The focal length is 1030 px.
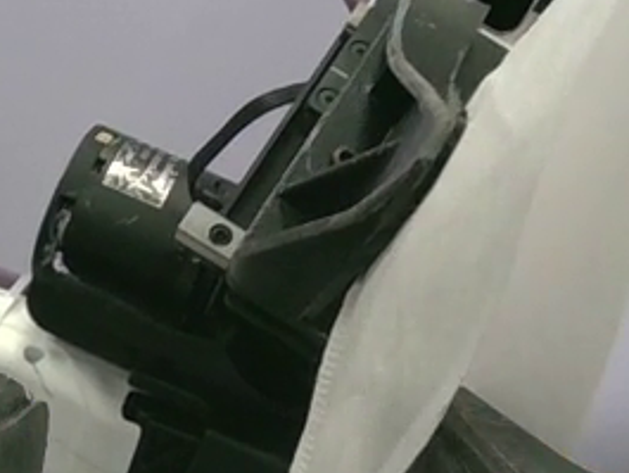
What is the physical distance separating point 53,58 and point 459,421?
562mm

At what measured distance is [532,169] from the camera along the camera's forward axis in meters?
0.12

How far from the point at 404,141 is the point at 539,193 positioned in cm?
8.0

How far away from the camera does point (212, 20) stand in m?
0.66

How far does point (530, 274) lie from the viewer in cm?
12.9

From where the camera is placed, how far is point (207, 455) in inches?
13.36

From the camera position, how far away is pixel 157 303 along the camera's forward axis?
1.076ft

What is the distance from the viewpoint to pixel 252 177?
0.27 meters

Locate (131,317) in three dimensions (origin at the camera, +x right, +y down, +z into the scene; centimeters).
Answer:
(-6.0, 2.7, 33.2)

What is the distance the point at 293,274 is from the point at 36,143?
18.75 inches

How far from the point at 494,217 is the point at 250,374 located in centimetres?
22.3

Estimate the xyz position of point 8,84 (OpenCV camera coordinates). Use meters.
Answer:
(-0.194, -0.096, 0.638)

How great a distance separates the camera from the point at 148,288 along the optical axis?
0.33 meters

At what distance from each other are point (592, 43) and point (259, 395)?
24.4 centimetres

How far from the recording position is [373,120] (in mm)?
254

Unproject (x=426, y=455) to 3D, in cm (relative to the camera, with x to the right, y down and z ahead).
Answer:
(1.4, 2.9, 13.4)

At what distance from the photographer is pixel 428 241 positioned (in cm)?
13.0
